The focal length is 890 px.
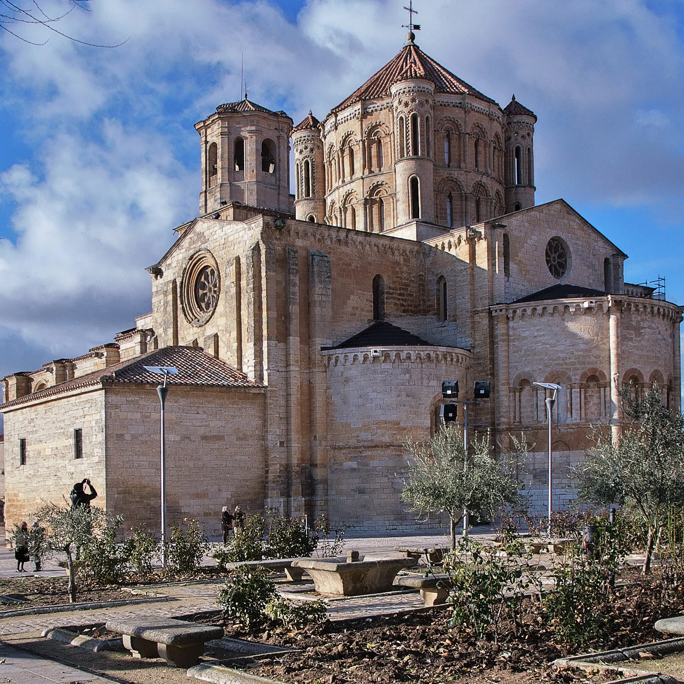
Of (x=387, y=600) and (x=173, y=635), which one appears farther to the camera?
(x=387, y=600)

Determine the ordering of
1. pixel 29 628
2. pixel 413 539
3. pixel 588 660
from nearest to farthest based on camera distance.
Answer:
pixel 588 660 → pixel 29 628 → pixel 413 539

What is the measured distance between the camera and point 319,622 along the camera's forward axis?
436 inches

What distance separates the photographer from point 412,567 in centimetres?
1717

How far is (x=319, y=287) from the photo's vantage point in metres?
31.6

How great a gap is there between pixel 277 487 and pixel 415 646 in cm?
2069

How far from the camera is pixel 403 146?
3800 centimetres

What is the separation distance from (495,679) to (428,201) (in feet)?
101

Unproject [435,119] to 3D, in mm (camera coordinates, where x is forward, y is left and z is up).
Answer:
(39469, -4118, 9854)

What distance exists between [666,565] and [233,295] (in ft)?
70.9

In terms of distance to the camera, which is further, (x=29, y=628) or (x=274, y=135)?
(x=274, y=135)

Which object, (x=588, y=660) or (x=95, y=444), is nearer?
(x=588, y=660)

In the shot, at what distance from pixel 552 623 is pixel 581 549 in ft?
6.82

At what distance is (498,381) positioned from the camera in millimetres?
32125

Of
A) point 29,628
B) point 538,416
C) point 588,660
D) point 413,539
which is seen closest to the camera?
point 588,660

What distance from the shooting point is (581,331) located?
3136 cm

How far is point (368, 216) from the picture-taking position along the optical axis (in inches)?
1563

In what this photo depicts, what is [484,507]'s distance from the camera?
20.3m

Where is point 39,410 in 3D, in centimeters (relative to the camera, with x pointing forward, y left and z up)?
(3203, 1088, -247)

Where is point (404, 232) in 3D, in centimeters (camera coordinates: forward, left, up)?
(3756, -265, 459)

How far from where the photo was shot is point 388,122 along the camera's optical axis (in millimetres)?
39781

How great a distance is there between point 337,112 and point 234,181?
280 inches

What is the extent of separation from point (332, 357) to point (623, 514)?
40.4 ft
